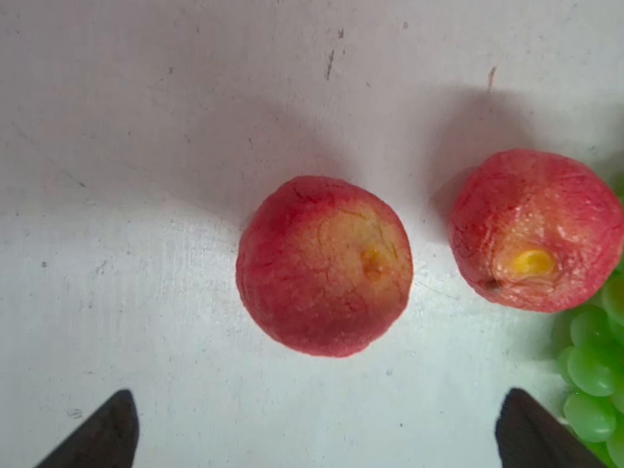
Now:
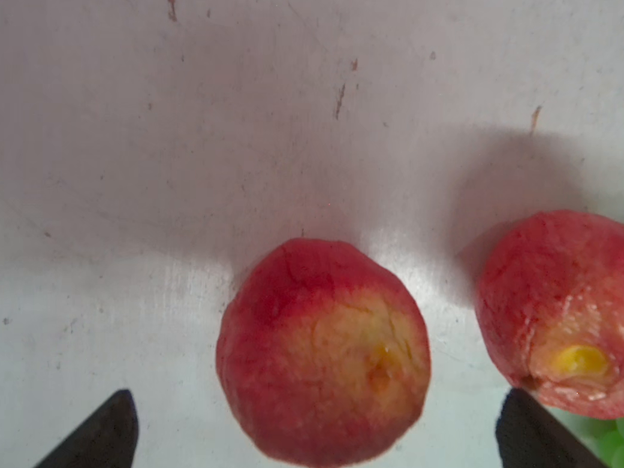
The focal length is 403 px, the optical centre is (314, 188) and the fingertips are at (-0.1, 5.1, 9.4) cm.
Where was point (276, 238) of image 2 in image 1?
[279, 182]
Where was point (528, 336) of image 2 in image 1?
[490, 244]
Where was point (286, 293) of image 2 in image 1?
[296, 206]
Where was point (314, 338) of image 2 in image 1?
[321, 235]
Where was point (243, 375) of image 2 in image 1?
[262, 275]
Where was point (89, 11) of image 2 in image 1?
out of view
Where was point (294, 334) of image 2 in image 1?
[304, 234]
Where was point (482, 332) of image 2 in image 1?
[455, 255]
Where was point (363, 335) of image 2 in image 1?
[358, 234]
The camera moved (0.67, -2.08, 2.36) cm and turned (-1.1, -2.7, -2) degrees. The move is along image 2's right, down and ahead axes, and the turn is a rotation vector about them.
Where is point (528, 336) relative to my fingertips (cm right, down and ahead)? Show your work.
Match in image 1: (490, 244)
Lens distortion: small
With the camera's turn undone = (490, 244) rotated by (1.1, 2.7, 2) degrees = (511, 244)
Disparity in y = 244 - 336 = -92 px
Pixels from centre = 244 - 188 = 56 px
Depth = (focal length * move down - pixels from centre * move ahead) / disparity = (403 * (-2.08) - 56 * 2.36) / (-92) = (-838.24 - 132.16) / (-92) = -970.4 / (-92) = 10.5 cm
Right of the camera ≈ 5.6 cm
Down from the camera ≈ 3.6 cm
From the fingertips = (right, down, depth) - fingertips = (5.6, 3.6, 10.5) - (-0.1, 5.1, 9.4) = (5.7, -1.5, 1.1) cm
Between the fingers? no
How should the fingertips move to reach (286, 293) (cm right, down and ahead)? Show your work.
Match in image 1: (296, 206)
Lens distortion: small
With the camera's turn undone = (296, 206) rotated by (1.1, 2.7, 2) degrees = (315, 198)
Disparity in y = 198 - 293 = -95 px
Pixels from centre = 198 - 188 = 10 px
Depth = (focal length * move down - pixels from centre * move ahead) / disparity = (403 * (-2.08) - 10 * 2.36) / (-95) = (-838.24 - 23.6) / (-95) = -861.84 / (-95) = 9.1 cm
Right of the camera ≈ -0.6 cm
Down from the camera ≈ 2.2 cm
From the fingertips = (right, down, depth) - fingertips = (-0.6, 2.2, 9.1) - (-0.1, 5.1, 9.4) = (-0.5, -2.9, -0.3) cm
Between the fingers? no
